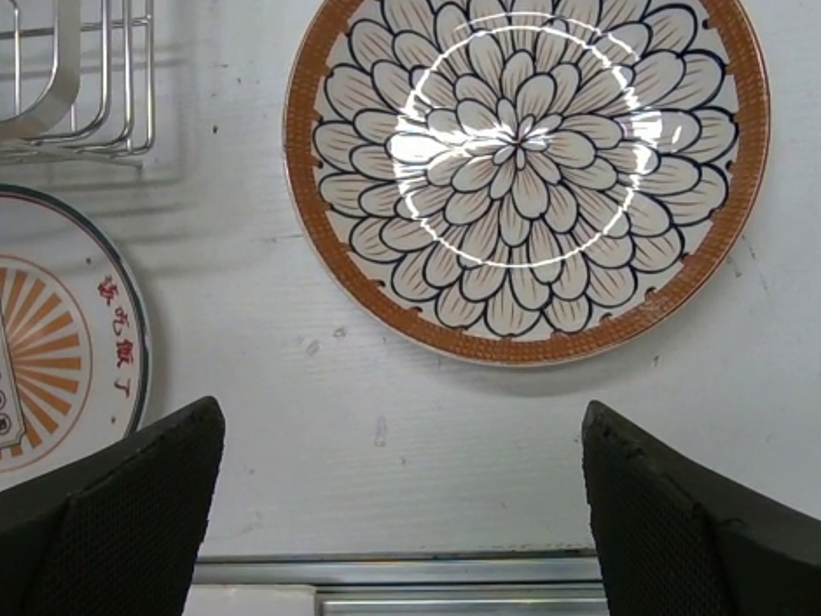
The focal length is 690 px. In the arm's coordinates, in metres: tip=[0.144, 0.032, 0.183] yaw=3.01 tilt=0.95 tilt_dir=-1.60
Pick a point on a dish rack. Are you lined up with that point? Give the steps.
Dish rack: at (11, 16)
Where the gripper would land, going straight down: (468, 395)
Error right in the picture ≈ -0.244 m
Error up in the picture ≈ 0.199 m
Picture right, in the arm's axes = (cos(yaw), sin(yaw)) = (cos(3.01), sin(3.01)) = (-0.991, 0.131)
Picture up, in the arm's axes = (-sin(yaw), cos(yaw)) = (-0.131, -0.991)
Move = error right × picture right + error up × picture up = -0.244 × (-0.991, 0.131) + 0.199 × (-0.131, -0.991) = (0.216, -0.229) m
Target = tip + move = (0.144, 0.032) + (0.216, -0.229) = (0.360, -0.197) m
Distance to move = √(0.216² + (-0.229)²) = 0.315 m
Lined up (within 0.02 m)? 0.315 ≥ 0.02, so no
